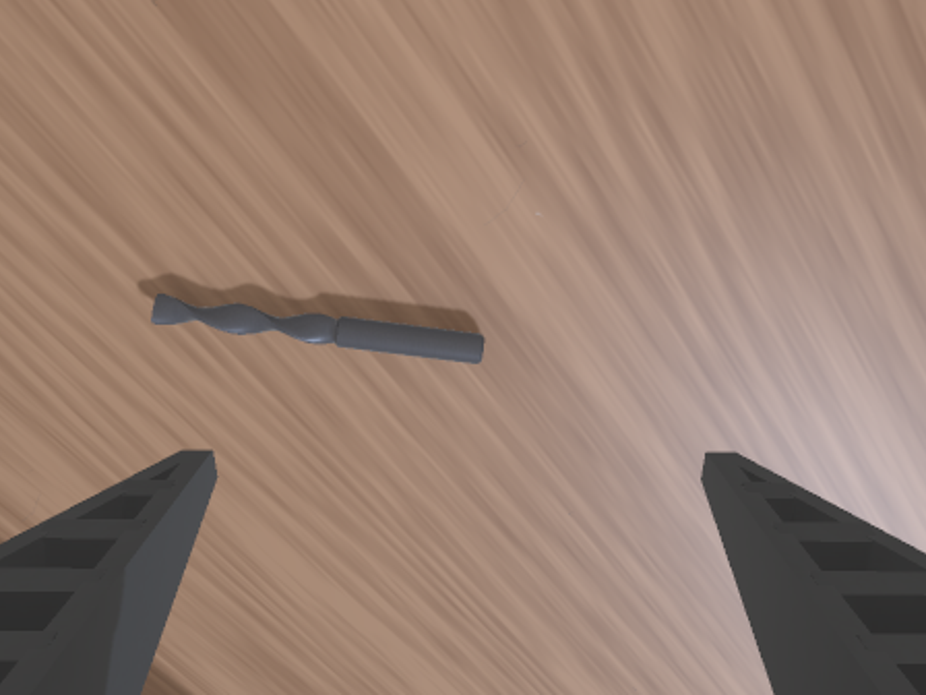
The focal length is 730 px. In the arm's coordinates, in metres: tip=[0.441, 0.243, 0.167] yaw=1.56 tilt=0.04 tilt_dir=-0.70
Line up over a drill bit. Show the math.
Drill bit: pixel (327, 329)
Spot straight below the gripper: (469, 262)
Error right in the picture ≈ -0.036 m
Error up in the picture ≈ -0.017 m
Picture right, in the arm's axes = (cos(yaw), sin(yaw)) = (cos(1.56), sin(1.56)) = (0.011, 1.000)
Picture up, in the arm's axes = (-sin(yaw), cos(yaw)) = (-1.000, 0.011)
Move = error right * picture right + error up * picture up = -0.036 * (0.011, 1.000) + (-0.017) * (-1.000, 0.011) = (0.017, -0.036) m
New position = tip + move = (0.441, 0.243) + (0.017, -0.036) = (0.458, 0.207) m
Length of the move = sqrt(0.017^2 + (-0.036)^2) = 0.040 m
Lined up before moving (within 0.02 m)? 0.040 >= 0.02, so no
